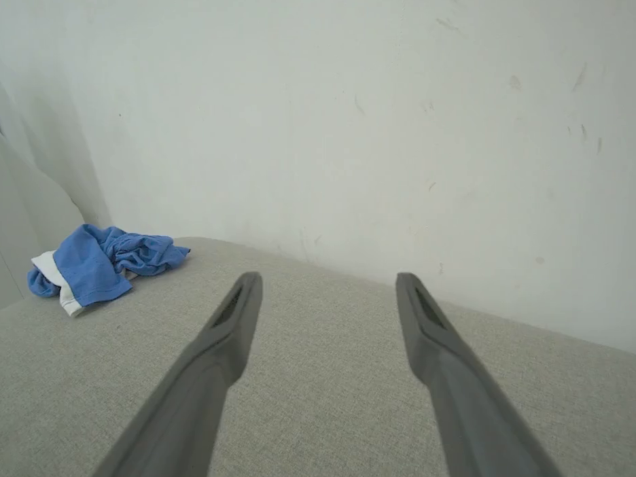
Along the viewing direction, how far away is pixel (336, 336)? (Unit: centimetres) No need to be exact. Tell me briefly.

Close to 34 centimeters.

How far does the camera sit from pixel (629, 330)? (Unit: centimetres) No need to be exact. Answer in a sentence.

Its depth is about 38 centimeters.

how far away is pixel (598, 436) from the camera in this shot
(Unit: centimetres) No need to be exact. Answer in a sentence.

Its depth is about 22 centimeters.

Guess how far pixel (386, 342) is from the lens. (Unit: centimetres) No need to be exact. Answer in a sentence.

The depth is 33 centimeters.

